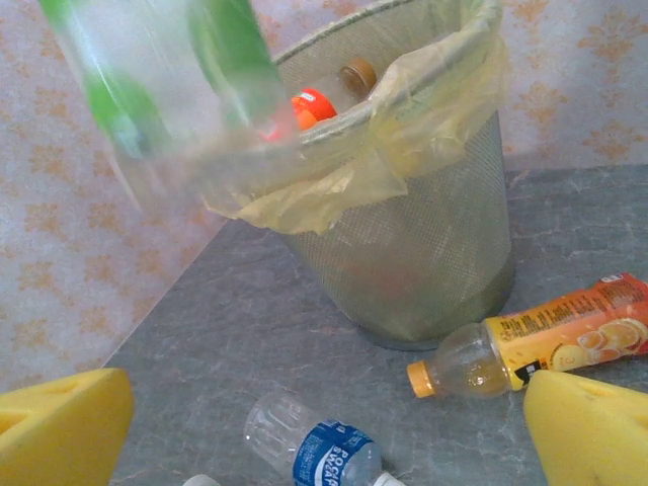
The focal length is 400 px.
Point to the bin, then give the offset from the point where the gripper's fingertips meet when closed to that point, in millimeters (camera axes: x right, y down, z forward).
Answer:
[425,253], offset (77, -24, 221)

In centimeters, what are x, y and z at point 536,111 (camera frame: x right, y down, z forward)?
(25.9, -15.9, 48.9)

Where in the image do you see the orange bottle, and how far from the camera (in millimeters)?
[547,349], 313 millimeters

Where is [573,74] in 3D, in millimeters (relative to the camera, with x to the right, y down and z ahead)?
(276, -186, 441)

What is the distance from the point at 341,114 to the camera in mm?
233

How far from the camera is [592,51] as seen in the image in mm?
416

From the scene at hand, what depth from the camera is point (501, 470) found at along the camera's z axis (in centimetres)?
31.2

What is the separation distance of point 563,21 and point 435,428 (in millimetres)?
430

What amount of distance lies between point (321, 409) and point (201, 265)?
1.373 ft

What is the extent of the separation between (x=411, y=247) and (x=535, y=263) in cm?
21.0

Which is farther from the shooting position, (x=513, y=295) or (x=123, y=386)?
(x=513, y=295)

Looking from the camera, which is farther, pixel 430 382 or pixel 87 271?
pixel 87 271

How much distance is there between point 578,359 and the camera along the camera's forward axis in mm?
311

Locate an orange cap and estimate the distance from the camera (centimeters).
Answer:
(421, 380), 35.0 centimeters

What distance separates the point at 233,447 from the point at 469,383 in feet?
0.878

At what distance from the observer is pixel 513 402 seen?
1.130 feet

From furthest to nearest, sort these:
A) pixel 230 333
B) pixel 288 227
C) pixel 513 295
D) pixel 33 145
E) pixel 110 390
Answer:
pixel 33 145, pixel 230 333, pixel 513 295, pixel 288 227, pixel 110 390

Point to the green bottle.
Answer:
(172, 81)

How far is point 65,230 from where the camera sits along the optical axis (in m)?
0.668

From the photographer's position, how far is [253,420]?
374 millimetres

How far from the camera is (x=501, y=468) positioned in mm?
313
